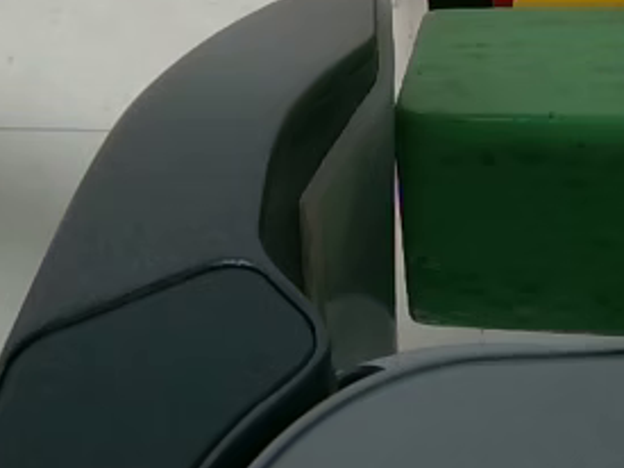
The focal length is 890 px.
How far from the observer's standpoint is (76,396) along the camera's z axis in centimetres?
7.0

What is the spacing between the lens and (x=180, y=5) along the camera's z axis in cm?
25.6

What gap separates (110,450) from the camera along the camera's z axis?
0.066m

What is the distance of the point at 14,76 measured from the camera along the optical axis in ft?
0.936

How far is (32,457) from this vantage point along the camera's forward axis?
0.219ft

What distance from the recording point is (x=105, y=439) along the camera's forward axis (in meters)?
0.067
